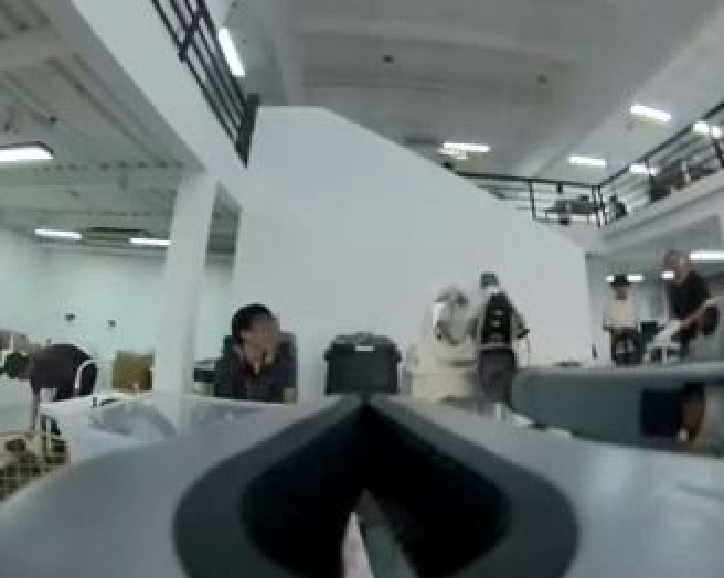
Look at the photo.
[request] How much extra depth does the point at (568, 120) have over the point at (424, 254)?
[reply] 251 centimetres
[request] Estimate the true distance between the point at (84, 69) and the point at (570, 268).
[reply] 496 centimetres
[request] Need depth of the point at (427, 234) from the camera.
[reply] 354 centimetres
